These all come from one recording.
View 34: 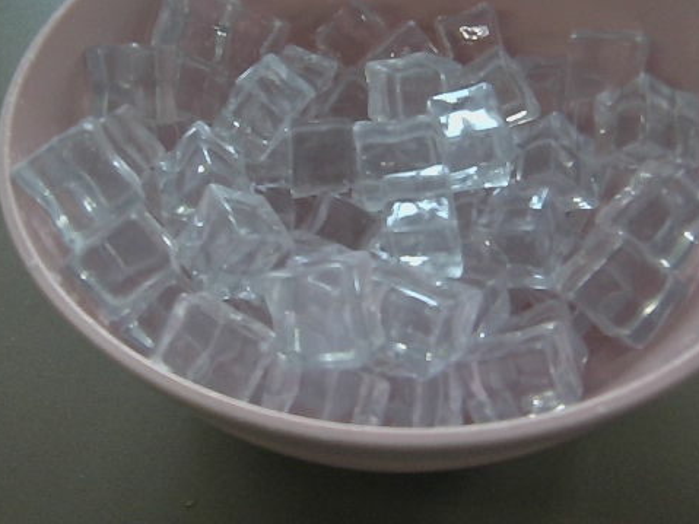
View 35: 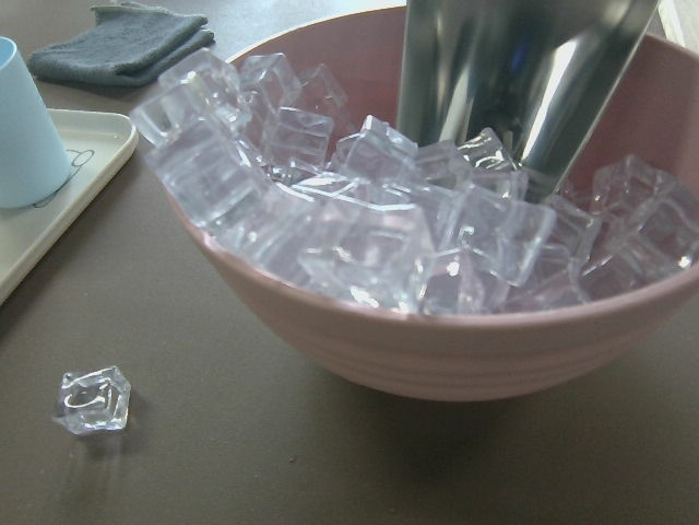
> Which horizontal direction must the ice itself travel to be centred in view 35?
right
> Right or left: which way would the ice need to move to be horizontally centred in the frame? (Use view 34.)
left
